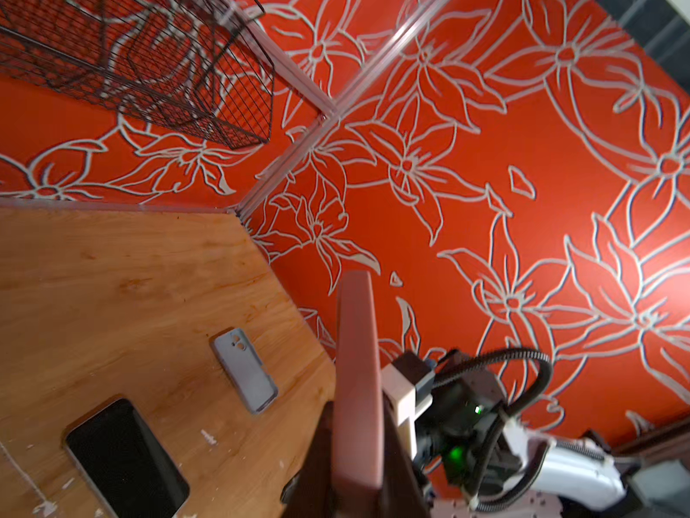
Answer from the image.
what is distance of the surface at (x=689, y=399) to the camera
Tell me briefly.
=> 60.4 cm or so.
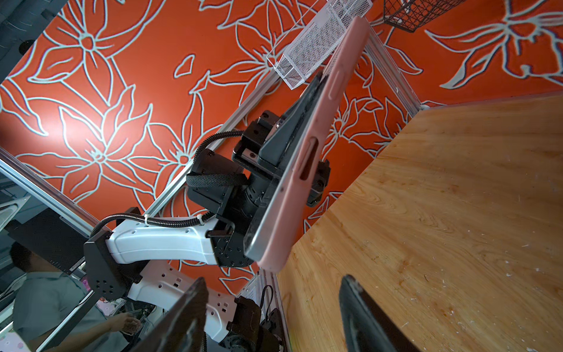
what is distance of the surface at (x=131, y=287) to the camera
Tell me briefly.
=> 34.2 cm or so.
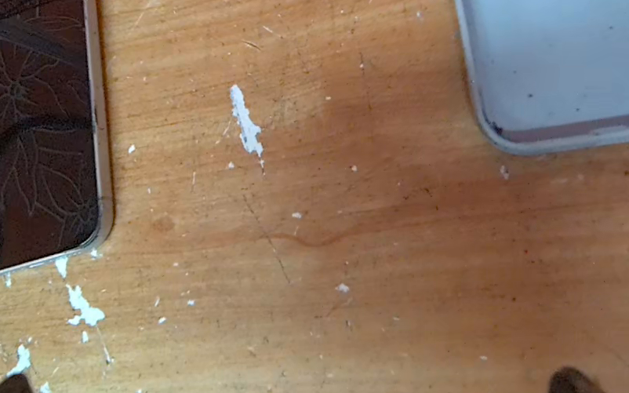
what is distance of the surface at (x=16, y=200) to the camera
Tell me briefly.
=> 21.4 cm or so.
